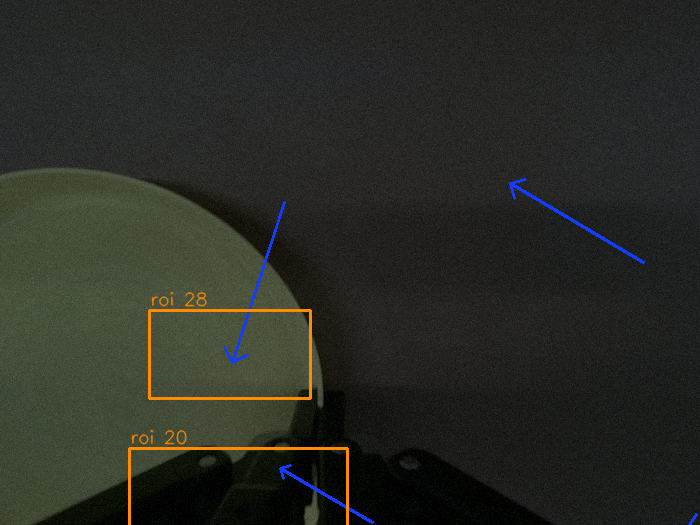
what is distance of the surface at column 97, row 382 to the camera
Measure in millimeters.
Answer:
165 millimetres
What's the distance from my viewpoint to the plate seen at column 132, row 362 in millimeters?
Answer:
163 millimetres
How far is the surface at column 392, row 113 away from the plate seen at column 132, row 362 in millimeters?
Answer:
135 millimetres
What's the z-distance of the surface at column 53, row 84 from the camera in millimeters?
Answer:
153 millimetres
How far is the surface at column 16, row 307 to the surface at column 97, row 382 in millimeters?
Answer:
41 millimetres
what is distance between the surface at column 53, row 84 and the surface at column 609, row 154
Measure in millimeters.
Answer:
199 millimetres
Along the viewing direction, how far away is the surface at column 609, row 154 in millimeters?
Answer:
142 millimetres
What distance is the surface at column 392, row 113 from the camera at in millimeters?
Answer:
145 millimetres
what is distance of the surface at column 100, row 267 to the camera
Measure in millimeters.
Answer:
157 millimetres
